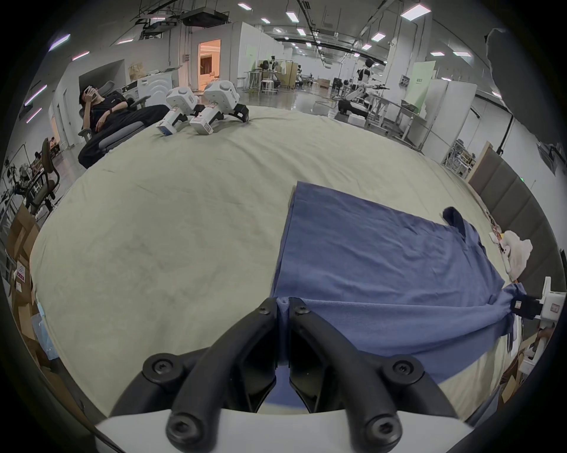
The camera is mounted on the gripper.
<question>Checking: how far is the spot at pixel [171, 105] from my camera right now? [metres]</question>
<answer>0.436 metres</answer>
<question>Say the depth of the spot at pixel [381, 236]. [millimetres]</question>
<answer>249 millimetres</answer>
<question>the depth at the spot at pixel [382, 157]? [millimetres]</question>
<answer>491 millimetres</answer>
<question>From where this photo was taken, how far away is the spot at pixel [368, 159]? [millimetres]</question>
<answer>454 millimetres</answer>
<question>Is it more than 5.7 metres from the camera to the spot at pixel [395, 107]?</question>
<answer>No</answer>
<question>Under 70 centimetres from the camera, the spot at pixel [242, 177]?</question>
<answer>Yes</answer>
